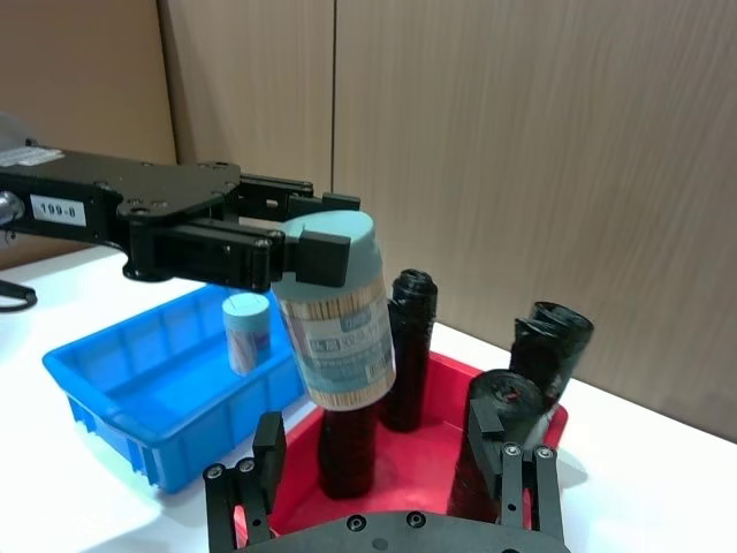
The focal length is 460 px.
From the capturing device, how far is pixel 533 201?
51.1 centimetres

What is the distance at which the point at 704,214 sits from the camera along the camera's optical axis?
0.42 metres

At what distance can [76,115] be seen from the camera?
740 mm

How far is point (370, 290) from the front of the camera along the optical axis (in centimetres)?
18.8

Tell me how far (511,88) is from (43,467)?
584 millimetres

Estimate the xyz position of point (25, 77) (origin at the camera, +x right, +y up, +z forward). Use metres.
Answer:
(-0.508, 0.297, 0.670)

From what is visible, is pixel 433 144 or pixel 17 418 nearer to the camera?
pixel 17 418

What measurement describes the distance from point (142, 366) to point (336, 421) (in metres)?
0.27

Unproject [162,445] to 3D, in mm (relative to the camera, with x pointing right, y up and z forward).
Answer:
(-151, -125, 335)

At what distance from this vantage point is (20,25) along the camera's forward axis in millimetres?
646

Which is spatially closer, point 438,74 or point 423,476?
point 423,476

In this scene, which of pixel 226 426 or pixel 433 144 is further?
pixel 433 144

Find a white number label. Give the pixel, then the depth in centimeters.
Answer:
(55,210), 17.0 centimeters

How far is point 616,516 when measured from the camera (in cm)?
37.8

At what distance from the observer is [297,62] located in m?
0.65

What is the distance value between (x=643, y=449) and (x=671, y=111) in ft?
1.07

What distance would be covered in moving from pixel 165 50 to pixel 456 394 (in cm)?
80.2

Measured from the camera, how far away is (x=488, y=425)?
0.479 feet
